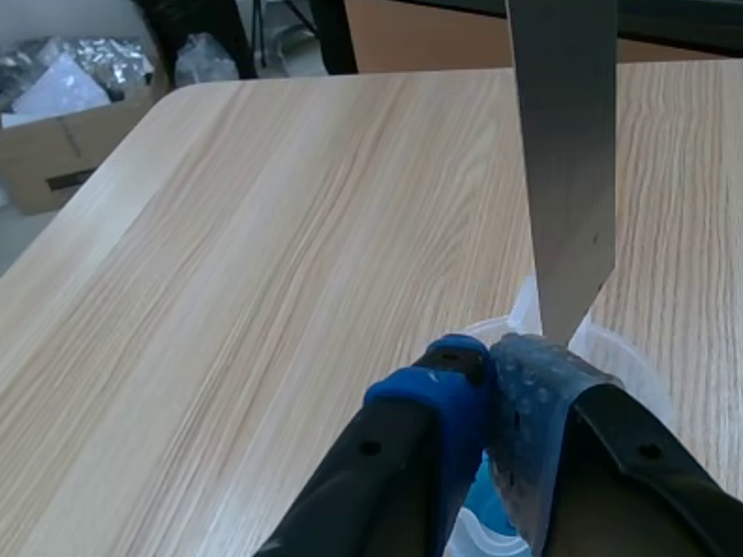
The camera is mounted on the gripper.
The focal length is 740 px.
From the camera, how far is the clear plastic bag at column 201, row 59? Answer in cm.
The depth of the clear plastic bag at column 201, row 59 is 217.8 centimeters.
